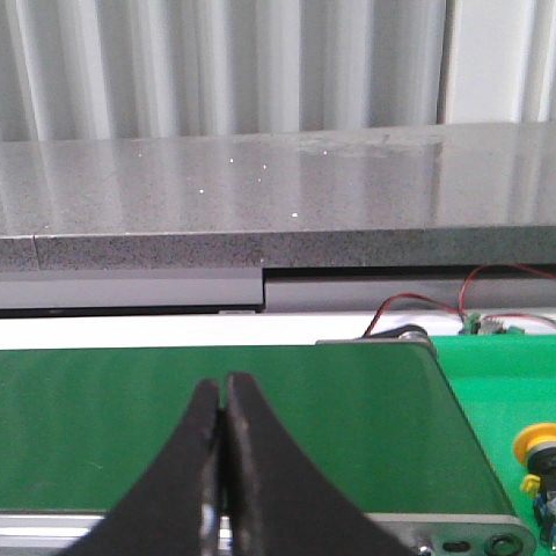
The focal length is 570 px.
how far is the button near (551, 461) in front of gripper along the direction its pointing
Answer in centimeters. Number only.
17.9

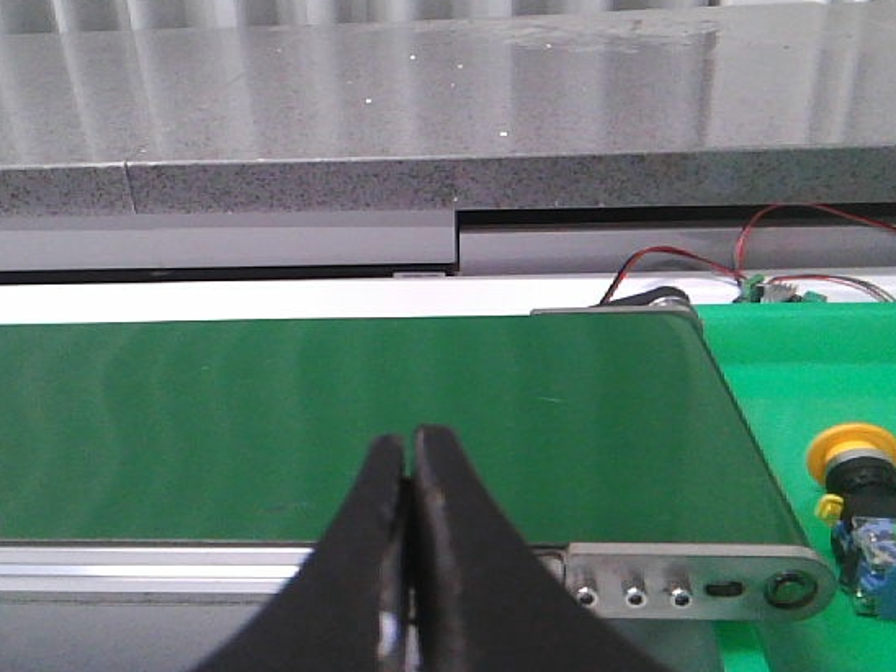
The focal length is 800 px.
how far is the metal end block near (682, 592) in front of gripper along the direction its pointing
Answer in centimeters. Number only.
10.1

